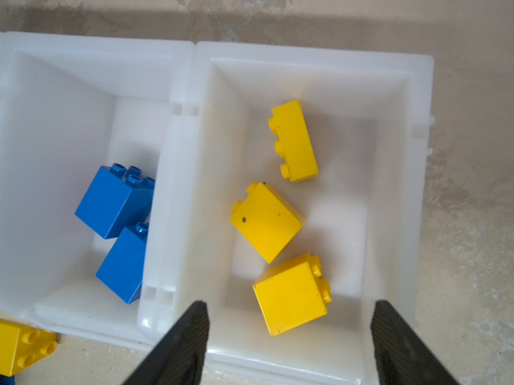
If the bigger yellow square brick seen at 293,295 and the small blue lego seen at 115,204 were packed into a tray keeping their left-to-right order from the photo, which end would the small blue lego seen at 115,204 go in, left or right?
left

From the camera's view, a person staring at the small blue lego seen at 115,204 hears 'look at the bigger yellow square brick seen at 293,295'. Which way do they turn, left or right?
right

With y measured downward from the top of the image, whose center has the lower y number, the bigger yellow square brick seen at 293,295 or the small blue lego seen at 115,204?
the small blue lego

